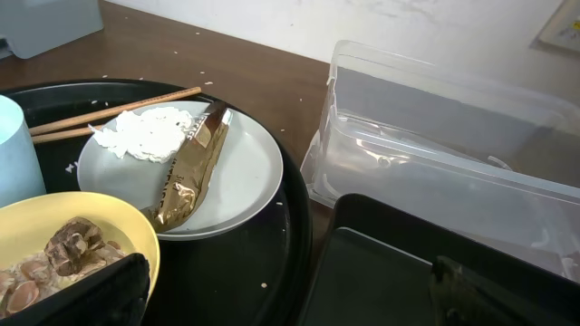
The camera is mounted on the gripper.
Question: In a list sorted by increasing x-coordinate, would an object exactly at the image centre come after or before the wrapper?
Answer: after

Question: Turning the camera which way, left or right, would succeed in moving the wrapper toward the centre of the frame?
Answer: left

